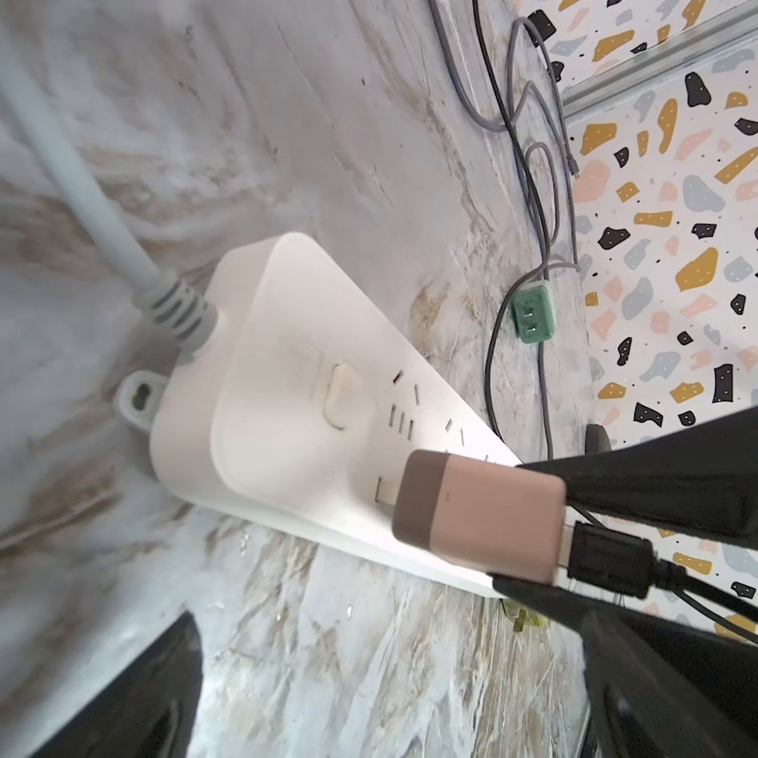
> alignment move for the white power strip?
24 millimeters to the left, 34 millimeters up.
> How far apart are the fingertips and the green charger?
301 millimeters.
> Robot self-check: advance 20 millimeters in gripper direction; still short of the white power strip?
Yes.
